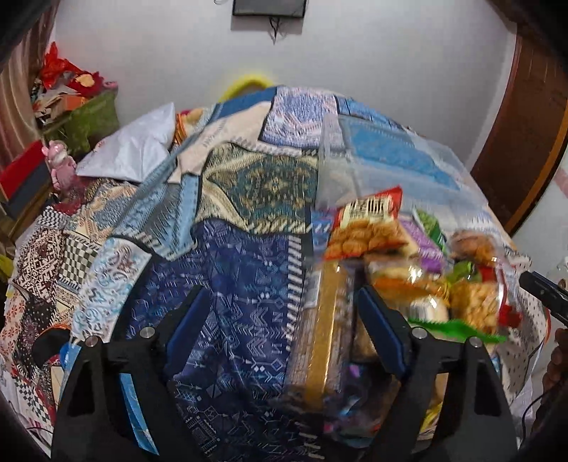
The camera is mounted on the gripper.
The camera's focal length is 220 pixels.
3D dist pixel (315, 55) to pixel (216, 291)	138.3cm
3D dist pixel (441, 226) to pixel (294, 372)	28.4cm
3D dist pixel (293, 91) to pixel (289, 226)	44.7cm
pixel (315, 55) vs pixel (289, 226) closest	Pixel (289, 226)
pixel (216, 291) z distance from camera	17.2cm
sensor-to-pixel (294, 372) distance	11.6cm
proximity winner pixel (379, 219) vs pixel (441, 226)	Pixel (379, 219)
pixel (293, 91) depth value	50.3cm
